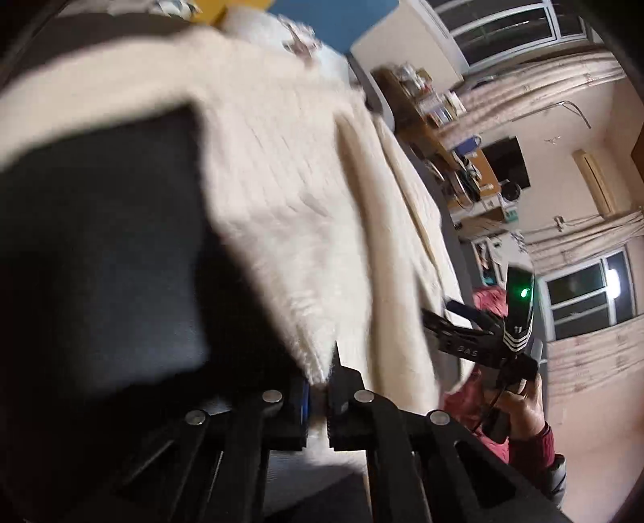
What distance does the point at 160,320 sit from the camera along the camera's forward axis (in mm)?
99

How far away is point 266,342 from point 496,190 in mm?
2266

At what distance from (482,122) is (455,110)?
30.3 cm

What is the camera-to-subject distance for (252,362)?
125 millimetres

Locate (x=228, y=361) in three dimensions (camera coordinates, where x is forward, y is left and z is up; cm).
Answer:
(11.6, 4.4, -4.1)

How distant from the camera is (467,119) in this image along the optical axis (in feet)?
3.482

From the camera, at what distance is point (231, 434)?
6.1 cm

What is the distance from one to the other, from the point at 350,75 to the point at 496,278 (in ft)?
7.925

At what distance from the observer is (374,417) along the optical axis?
7.0 cm

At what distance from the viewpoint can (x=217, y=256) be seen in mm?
126

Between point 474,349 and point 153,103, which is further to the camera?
point 474,349

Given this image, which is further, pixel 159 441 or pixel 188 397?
pixel 188 397

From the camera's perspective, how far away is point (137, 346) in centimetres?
8.8

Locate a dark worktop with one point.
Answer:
[100, 282]

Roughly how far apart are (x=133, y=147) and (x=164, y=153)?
0.069 ft

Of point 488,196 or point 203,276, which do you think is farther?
point 488,196

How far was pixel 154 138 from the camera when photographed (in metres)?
0.109

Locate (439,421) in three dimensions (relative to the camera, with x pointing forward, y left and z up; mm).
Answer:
(68, -43, -48)
